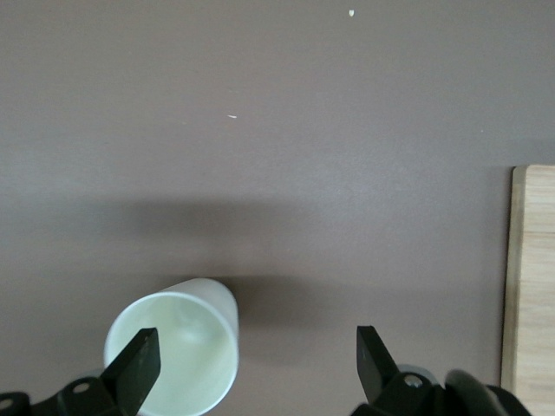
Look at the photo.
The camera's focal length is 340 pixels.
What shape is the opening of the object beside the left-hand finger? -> The opening is round.
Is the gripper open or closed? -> It is open.
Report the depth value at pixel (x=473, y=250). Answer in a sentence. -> Pixel (x=473, y=250) sits 269 millimeters from the camera.
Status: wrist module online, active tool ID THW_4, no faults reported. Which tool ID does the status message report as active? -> The active tool ID is THW_4.
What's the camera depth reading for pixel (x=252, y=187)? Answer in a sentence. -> Relative to the camera, pixel (x=252, y=187) sits at a depth of 269 millimeters.
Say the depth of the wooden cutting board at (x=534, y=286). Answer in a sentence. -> The distance from the camera to the wooden cutting board at (x=534, y=286) comes out to 256 millimeters.
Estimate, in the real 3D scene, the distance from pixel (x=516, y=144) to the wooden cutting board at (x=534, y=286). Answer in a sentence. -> Between pixel (x=516, y=144) and the wooden cutting board at (x=534, y=286), the distance is 112 millimeters.
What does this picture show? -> A white cup lies on its side on a plain grey-brown surface between two black gripper fingers, with the edge of a light wooden board at the right.
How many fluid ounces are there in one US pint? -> There are 16 US fluid ounces in one US pint.
